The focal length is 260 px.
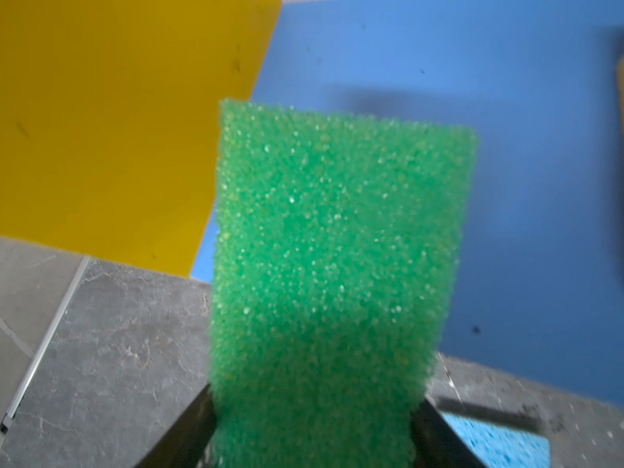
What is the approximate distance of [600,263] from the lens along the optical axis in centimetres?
10.8

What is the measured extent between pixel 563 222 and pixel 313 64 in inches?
6.32

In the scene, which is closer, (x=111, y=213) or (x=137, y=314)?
(x=111, y=213)

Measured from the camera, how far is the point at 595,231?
4.38 inches

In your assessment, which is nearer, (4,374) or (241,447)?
(241,447)

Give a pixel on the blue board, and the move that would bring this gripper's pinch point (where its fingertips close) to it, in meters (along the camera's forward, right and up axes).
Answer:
(522, 162), offset (0.031, 0.102, 0.083)

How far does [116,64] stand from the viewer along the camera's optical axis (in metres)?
0.100

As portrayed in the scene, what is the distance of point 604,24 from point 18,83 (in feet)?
0.812

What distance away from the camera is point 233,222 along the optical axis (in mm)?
72

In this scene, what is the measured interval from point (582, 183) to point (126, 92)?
198 millimetres

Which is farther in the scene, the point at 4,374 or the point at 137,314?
the point at 4,374

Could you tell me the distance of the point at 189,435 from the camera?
6.5 centimetres

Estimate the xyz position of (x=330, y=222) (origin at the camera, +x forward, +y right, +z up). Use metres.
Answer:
(0.069, 0.005, 0.003)

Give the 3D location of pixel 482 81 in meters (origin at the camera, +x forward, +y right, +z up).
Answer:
(0.142, 0.092, 0.077)

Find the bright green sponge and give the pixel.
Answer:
(330, 250)

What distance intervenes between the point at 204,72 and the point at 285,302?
131 mm

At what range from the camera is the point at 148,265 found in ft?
0.412

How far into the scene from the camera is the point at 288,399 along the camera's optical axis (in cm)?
7.3

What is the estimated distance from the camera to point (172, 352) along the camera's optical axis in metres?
0.301

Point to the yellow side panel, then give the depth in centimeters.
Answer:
(95, 121), 9.7 centimeters
